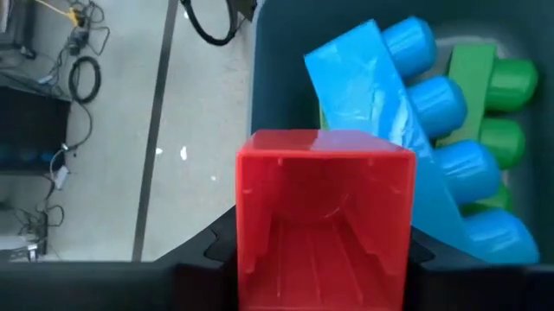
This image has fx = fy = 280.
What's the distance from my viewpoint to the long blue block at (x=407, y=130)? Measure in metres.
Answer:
about 0.12 m
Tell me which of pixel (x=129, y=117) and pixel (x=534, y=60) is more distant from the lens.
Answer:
pixel (x=129, y=117)
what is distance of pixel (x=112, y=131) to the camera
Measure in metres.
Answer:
about 1.58 m
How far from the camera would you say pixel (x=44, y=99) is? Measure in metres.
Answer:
about 1.68 m
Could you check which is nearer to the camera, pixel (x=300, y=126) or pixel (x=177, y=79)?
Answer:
pixel (x=300, y=126)
